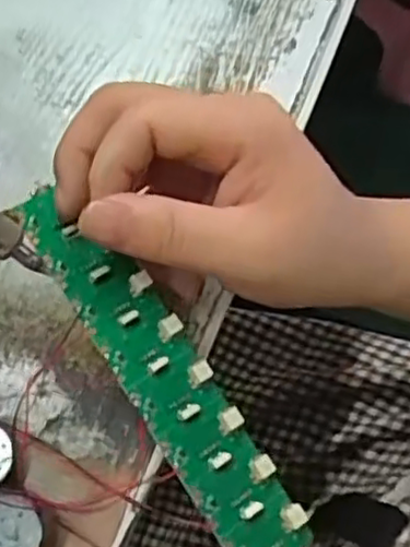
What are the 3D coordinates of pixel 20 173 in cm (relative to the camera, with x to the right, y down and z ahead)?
(-8.5, -4.6, 32.4)

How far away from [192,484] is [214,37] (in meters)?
0.221

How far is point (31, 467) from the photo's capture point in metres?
0.271

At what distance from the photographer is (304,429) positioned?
519 millimetres

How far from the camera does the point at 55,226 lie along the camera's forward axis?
26.4 cm

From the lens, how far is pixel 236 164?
244 millimetres

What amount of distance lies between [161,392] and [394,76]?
40.88 inches

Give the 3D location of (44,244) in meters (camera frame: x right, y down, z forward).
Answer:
(-0.059, -0.011, 0.258)

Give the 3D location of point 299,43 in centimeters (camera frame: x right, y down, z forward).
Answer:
(4.4, -11.2, 36.6)

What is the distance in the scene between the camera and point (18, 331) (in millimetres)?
291

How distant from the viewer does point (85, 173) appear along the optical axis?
0.831 feet

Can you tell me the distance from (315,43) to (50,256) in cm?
18.5

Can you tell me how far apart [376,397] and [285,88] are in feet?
0.814

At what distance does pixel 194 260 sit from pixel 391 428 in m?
0.284

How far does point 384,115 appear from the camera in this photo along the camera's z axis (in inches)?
49.76

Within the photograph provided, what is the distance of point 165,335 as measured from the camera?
0.262 meters

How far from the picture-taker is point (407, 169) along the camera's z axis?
1446mm

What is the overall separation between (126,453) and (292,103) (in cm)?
18.4
